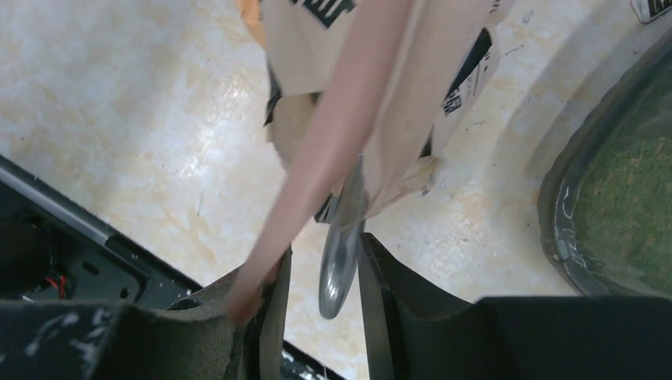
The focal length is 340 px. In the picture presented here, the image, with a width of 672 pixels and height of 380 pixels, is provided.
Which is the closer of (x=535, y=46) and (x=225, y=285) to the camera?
(x=225, y=285)

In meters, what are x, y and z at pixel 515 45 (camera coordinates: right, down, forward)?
(0.131, -0.107, 0.248)

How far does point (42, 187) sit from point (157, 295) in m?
0.135

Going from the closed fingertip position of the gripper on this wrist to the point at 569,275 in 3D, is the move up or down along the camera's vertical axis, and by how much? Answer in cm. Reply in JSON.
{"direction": "down", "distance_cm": 2.9}

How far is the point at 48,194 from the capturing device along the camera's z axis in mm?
288

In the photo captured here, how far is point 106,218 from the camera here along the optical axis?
0.941 feet

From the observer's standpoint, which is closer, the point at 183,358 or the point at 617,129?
the point at 183,358

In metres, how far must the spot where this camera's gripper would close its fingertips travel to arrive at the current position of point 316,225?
0.124

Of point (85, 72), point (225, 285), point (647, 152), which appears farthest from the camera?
point (85, 72)

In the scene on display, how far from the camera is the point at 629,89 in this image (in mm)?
186

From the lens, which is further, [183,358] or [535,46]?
[535,46]

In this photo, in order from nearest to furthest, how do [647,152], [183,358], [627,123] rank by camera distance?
[183,358]
[627,123]
[647,152]

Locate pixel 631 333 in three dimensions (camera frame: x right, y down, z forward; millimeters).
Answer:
(28, 13, 32)

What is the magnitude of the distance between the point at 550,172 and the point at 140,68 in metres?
0.323

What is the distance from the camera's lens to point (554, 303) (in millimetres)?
34

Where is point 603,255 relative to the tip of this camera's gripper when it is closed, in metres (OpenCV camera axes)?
(0.146, 0.013, 0.031)

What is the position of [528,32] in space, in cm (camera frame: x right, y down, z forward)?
(14.0, -11.7, 24.6)

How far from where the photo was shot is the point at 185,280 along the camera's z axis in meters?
0.287

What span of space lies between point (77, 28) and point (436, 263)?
0.343 m

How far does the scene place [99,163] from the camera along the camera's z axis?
11.13 inches

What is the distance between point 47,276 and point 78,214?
0.174ft

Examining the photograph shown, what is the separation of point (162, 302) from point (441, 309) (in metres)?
0.285

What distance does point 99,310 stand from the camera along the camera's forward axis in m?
0.033

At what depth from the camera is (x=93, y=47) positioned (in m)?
0.274

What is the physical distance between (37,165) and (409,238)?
317 millimetres

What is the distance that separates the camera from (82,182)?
28.6cm

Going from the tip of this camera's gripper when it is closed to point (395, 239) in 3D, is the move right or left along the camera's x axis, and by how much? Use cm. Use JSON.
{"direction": "right", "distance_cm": 5.0}
